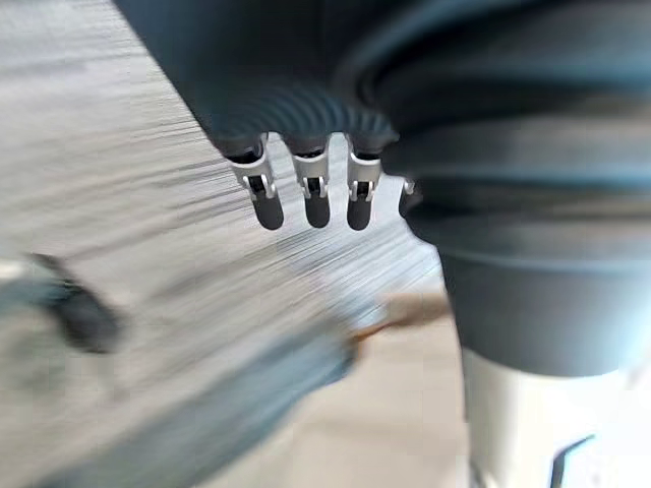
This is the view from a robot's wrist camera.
> Which is more close to camera, the spot at 297,236 or the spot at 144,322?
The spot at 144,322
> Which is more close to camera, the spot at 599,295 or the spot at 495,354?
The spot at 599,295
> Which is more close to camera, the spot at 356,76 or the spot at 192,286?
The spot at 356,76
> Camera-to-spot at 432,148 range?
Around 2.5 inches
> how far apart the spot at 599,295 and the spot at 432,148
Around 1.7 inches
> If you stretched a string from the spot at 356,76 straight to the spot at 192,286, how long would it be?
Around 22.7 inches
